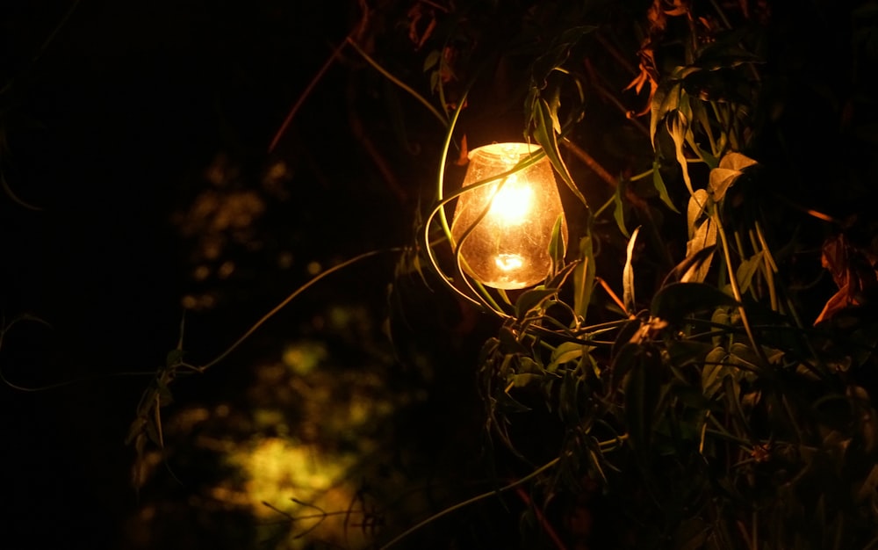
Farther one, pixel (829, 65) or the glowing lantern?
As for pixel (829, 65) and the glowing lantern, the farther away is pixel (829, 65).
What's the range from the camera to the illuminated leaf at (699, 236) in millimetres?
The illuminated leaf at (699, 236) is at a depth of 813 millimeters.
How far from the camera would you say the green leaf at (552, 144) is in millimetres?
By my estimate, the green leaf at (552, 144) is 810 millimeters from the camera.
